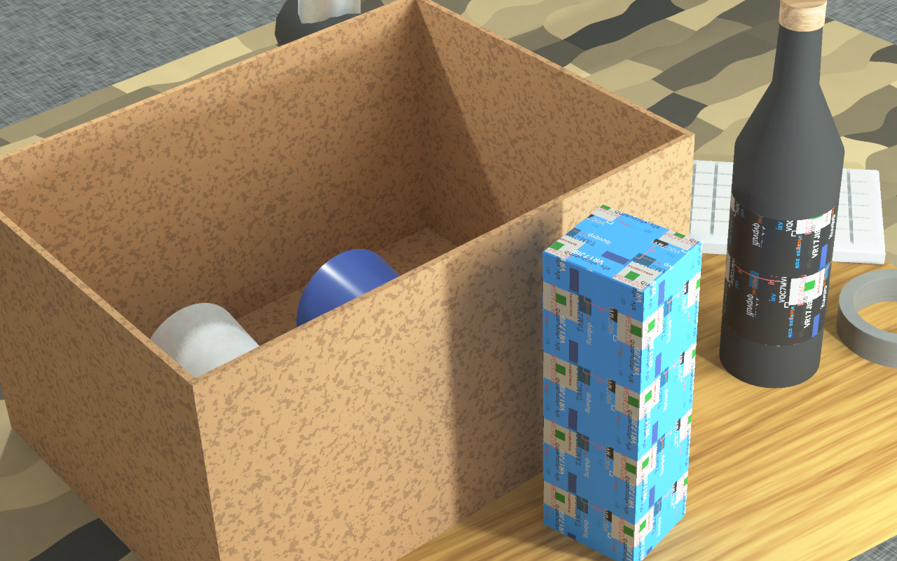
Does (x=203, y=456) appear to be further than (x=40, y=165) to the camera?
No

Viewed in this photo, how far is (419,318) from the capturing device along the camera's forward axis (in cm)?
102.3

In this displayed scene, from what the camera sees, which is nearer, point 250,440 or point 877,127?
point 250,440

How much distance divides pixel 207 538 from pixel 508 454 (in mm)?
237

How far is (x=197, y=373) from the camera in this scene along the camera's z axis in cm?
117.4

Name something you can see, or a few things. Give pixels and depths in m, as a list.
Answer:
- box [618, 381]: 1.020 m

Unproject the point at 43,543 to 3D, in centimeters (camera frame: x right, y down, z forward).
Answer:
(-27.7, 18.0, 114.2)

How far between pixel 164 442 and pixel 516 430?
26.0cm

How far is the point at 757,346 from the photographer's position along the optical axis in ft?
4.04

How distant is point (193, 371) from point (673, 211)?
354mm

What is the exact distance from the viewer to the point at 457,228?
4.591ft

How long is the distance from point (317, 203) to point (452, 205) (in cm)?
11.9

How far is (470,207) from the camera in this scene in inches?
53.97

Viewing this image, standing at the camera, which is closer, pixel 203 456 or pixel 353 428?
pixel 203 456

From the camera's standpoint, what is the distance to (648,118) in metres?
1.15

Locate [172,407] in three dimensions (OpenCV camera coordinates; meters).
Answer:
(-0.159, 0.073, 0.961)

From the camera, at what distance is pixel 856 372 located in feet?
4.13

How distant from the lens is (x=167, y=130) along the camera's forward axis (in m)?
1.21
